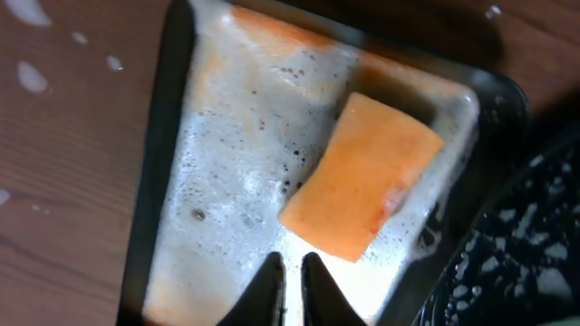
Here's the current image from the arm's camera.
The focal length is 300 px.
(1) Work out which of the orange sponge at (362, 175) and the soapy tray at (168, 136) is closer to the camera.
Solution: Pretty sure it's the orange sponge.
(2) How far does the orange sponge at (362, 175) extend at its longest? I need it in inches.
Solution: Around 3.7 inches long.
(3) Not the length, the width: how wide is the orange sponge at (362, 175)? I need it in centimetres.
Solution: Best guess: 5.2 centimetres.
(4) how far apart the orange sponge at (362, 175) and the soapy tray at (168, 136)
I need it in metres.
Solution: That's roughly 0.126 metres.
